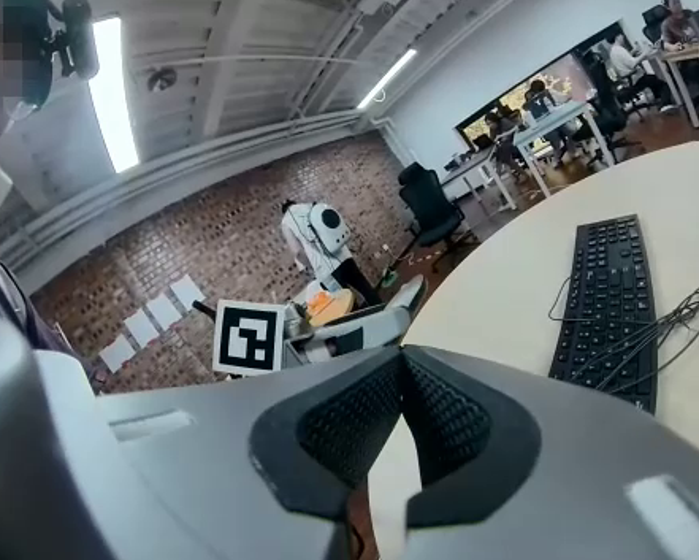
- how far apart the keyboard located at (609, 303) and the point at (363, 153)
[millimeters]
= 4546
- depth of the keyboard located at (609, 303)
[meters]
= 0.207
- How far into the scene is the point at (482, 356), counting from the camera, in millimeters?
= 371
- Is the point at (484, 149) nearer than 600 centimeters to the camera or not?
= yes
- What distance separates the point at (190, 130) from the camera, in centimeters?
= 217.3
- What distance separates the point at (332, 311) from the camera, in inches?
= 50.8
